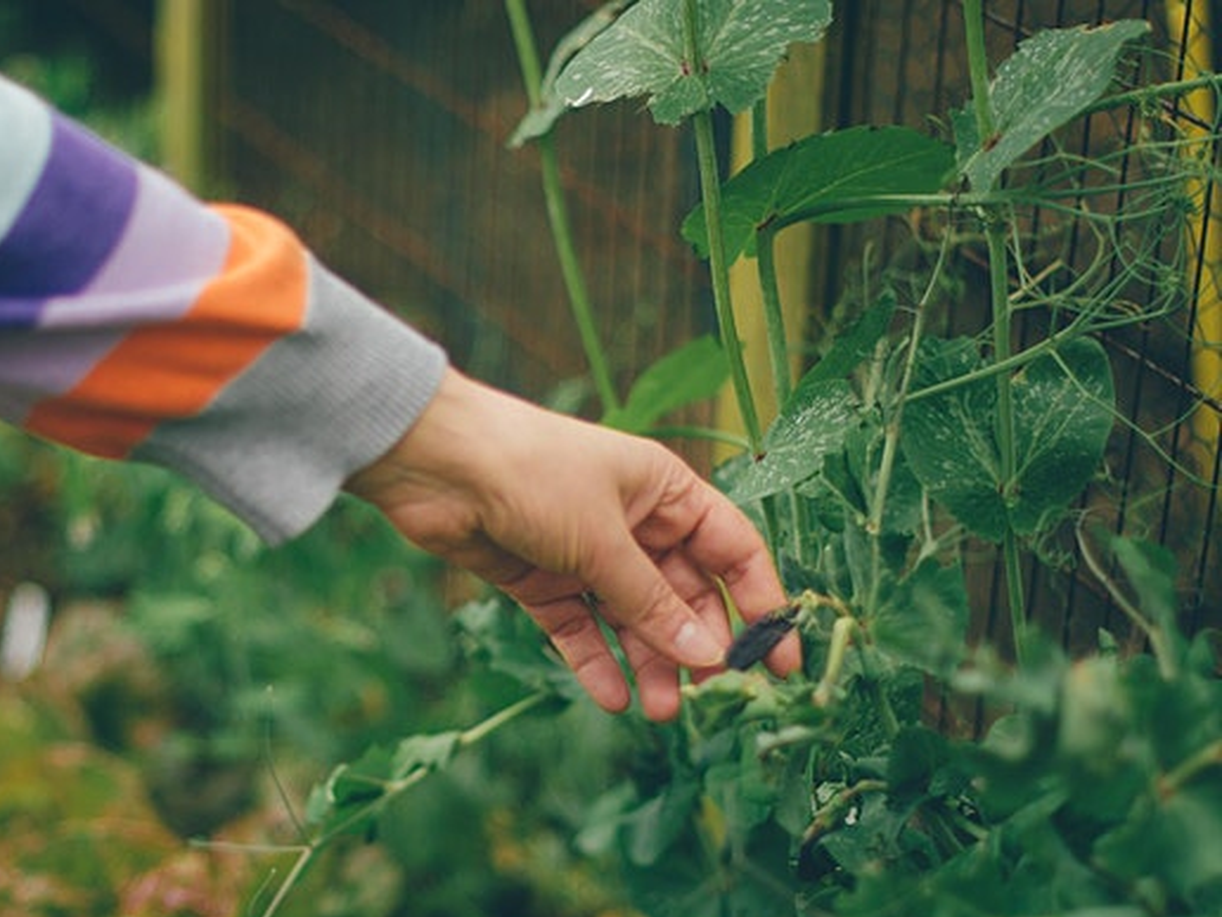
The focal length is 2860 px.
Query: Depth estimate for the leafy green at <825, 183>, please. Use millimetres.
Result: approximately 1138 millimetres
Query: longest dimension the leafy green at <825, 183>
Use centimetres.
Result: approximately 11.0 centimetres
